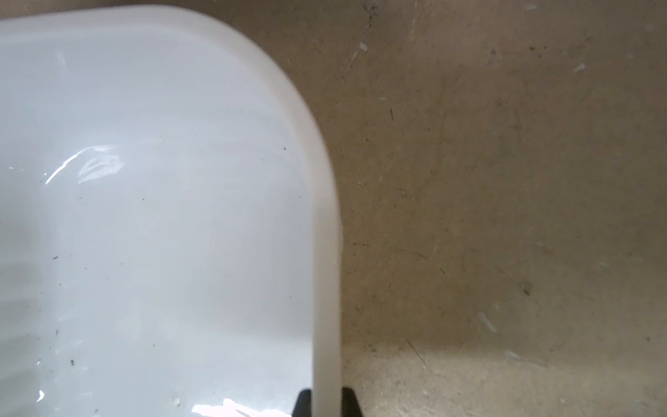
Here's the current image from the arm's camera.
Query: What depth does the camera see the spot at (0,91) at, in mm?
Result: 106mm
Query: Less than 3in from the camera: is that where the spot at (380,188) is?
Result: no
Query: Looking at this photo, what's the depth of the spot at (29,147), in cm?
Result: 13.5cm
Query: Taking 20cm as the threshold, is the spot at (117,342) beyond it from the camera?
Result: no
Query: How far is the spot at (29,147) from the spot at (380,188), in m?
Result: 0.144m
